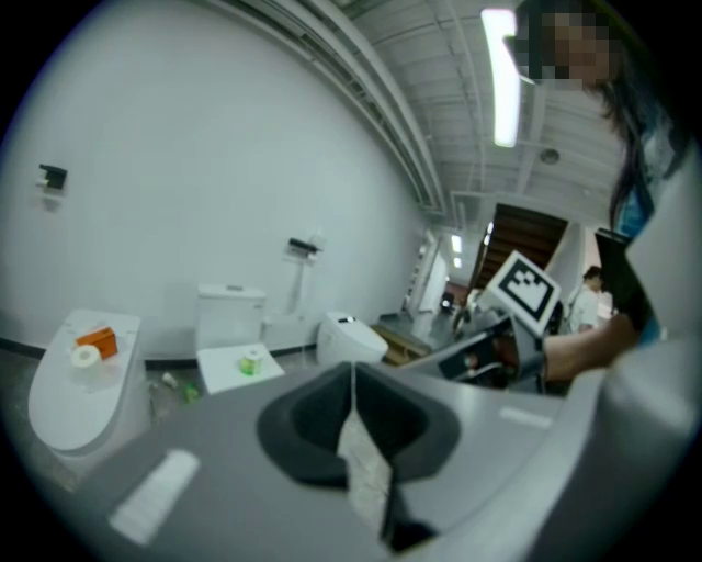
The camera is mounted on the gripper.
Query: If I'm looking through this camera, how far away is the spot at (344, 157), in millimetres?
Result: Approx. 1366 millimetres.
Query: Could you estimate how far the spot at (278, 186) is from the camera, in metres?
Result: Approx. 1.031 metres.
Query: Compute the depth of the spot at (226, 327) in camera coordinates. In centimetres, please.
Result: Approx. 71.7 centimetres.
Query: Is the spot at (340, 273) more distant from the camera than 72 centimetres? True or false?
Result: True.
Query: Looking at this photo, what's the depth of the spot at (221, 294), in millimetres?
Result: Approx. 665 millimetres.
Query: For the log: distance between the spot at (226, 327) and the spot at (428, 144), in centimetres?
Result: Approx. 261.4 centimetres.
